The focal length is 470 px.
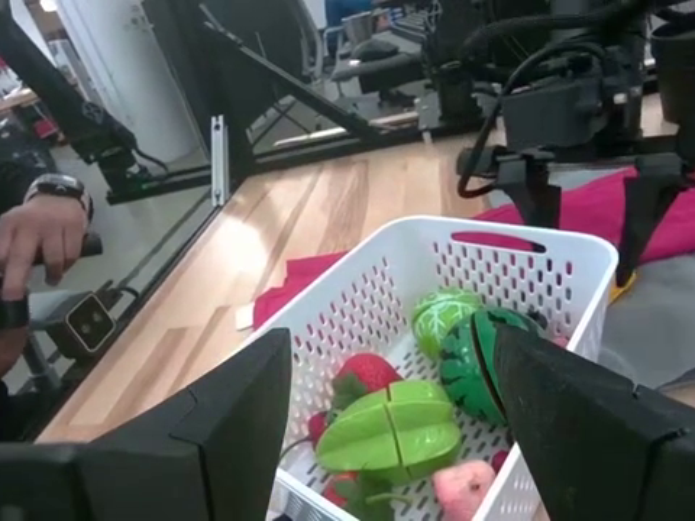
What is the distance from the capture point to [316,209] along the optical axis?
604 mm

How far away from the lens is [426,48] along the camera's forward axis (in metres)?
0.676

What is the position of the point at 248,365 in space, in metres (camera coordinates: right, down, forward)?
(-0.018, 0.019, 0.084)

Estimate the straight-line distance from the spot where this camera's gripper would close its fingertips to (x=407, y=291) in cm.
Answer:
22.6

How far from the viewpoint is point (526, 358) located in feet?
0.293

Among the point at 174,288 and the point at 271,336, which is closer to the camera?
the point at 271,336

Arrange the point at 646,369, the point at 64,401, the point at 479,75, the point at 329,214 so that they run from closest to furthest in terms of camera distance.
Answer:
the point at 646,369, the point at 64,401, the point at 329,214, the point at 479,75

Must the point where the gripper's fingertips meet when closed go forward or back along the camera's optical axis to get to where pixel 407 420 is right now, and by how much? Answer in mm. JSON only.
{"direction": "forward", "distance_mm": 133}

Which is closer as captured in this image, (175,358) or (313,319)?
(313,319)

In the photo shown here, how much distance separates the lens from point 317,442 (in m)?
0.248

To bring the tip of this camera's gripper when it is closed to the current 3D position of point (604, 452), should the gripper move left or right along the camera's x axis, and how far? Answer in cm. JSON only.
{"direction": "right", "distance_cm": 2.6}

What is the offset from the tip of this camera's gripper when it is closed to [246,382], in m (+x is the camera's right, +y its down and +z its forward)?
(-0.027, 0.001, -0.033)

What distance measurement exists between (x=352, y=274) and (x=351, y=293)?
1.2cm

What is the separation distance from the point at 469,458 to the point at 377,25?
4.711ft

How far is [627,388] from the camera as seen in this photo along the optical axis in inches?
2.86

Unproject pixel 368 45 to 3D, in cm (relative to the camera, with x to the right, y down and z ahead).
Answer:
(4.7, -48.4, 106.0)

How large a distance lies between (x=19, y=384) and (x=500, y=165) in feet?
1.493

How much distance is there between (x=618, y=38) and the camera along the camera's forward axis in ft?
0.921

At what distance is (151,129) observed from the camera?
12.190 ft

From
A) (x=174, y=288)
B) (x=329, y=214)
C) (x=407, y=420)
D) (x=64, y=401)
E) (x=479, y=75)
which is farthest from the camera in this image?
(x=479, y=75)

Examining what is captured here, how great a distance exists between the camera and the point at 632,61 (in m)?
0.278

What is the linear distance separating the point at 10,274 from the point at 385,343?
11.32 inches

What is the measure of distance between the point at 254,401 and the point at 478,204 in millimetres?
462

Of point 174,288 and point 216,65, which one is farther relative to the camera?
point 216,65

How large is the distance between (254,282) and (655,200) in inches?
13.83

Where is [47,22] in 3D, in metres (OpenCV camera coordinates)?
(-2.127, -1.685, 3.318)

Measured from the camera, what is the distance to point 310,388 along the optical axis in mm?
285
